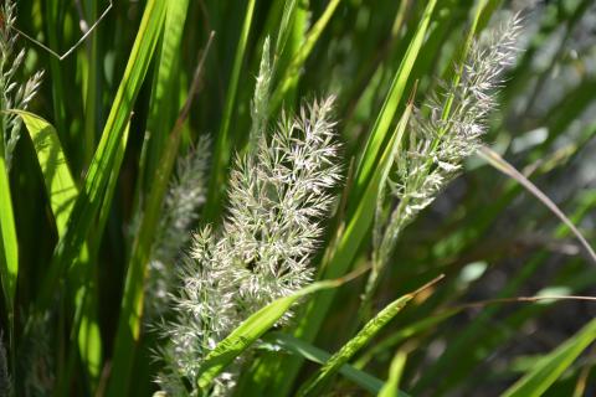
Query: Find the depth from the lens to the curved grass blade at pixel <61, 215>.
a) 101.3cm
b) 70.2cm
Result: b
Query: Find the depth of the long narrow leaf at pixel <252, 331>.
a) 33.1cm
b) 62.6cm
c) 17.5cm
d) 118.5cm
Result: b
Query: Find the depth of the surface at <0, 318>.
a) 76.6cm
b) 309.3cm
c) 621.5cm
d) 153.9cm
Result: a
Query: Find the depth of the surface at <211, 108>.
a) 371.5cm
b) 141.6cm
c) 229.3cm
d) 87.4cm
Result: d
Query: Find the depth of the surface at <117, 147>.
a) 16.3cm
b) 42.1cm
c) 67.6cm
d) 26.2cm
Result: c
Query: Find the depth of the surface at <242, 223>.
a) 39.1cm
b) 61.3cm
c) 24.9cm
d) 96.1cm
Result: b
